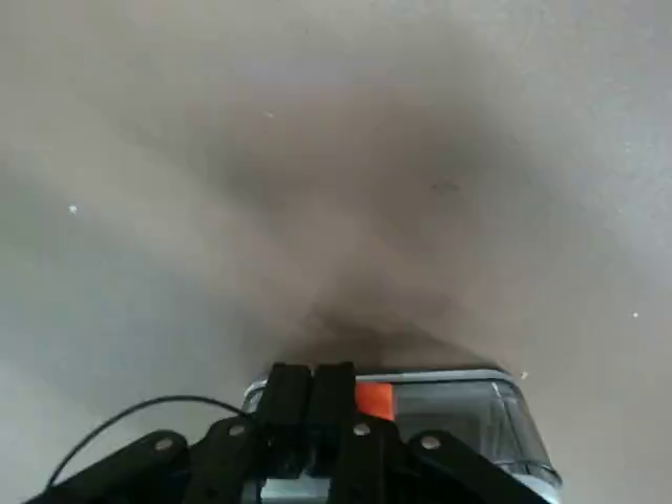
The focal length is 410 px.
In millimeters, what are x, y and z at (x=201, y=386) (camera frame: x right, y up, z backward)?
(-70, -67, -206)

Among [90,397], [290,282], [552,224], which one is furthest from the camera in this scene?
[90,397]

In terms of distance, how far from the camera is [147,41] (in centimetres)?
12.4

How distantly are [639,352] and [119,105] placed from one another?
0.225 metres

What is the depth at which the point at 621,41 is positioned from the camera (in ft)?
0.374

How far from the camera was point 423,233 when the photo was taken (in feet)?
0.495

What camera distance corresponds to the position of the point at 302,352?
0.616ft

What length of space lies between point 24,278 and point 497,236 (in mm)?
200

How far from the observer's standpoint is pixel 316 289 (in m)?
0.168

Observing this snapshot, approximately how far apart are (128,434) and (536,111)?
0.259m

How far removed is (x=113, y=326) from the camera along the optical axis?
189 mm

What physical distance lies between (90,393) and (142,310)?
7.5 centimetres

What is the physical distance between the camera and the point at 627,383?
18.2 cm

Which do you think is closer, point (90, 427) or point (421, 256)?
point (421, 256)

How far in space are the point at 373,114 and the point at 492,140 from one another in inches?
1.56

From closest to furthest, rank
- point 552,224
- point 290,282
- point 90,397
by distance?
point 552,224
point 290,282
point 90,397

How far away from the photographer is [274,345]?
18.7 cm

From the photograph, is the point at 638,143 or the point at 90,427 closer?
the point at 638,143

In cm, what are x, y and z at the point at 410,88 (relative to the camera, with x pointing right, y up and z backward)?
(2.2, 5.2, -12.5)

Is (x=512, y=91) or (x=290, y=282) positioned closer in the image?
(x=512, y=91)

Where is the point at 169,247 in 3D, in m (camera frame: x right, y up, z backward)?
(-0.068, 0.004, -0.163)

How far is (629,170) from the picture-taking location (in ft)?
0.434

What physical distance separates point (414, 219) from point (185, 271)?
96mm
